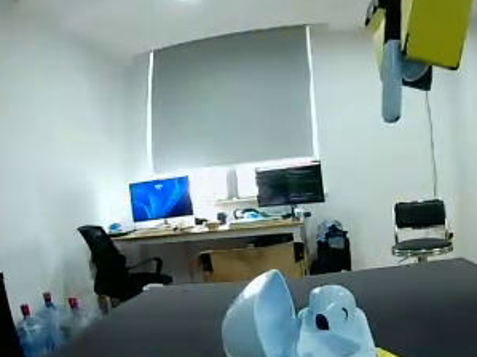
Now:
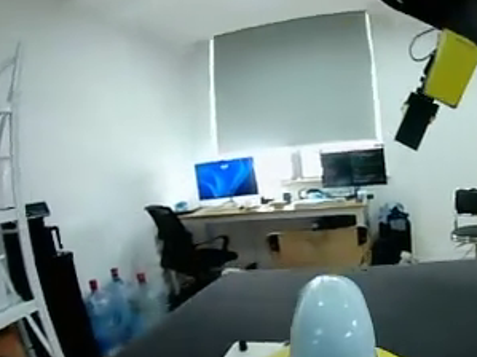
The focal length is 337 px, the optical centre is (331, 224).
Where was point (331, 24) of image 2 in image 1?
[271, 39]
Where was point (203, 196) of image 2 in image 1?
[137, 218]
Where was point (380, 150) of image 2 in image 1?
[317, 166]
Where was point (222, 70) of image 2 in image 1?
[160, 86]
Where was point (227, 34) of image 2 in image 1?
[167, 48]
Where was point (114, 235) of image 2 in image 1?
[46, 257]
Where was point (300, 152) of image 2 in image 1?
[236, 170]
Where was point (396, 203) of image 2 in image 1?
[334, 221]
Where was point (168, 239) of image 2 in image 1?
[101, 263]
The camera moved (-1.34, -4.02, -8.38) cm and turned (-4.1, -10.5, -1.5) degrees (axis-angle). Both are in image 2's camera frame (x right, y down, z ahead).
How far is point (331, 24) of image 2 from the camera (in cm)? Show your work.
In image 1: (271, 39)
Lens distortion: too large to triangulate
Estimated depth ≈ 272.1 cm
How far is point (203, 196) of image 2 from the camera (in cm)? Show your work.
In image 1: (137, 218)
Lens distortion: too large to triangulate
Estimated depth ≈ 300.9 cm
